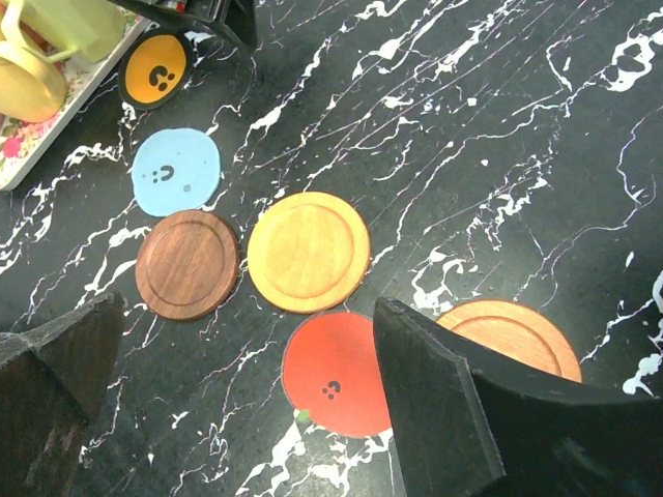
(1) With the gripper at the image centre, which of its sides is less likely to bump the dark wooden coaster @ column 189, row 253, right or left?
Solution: right
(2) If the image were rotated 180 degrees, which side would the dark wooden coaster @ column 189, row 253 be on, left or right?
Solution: right
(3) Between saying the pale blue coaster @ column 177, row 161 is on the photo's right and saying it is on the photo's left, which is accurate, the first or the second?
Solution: the second
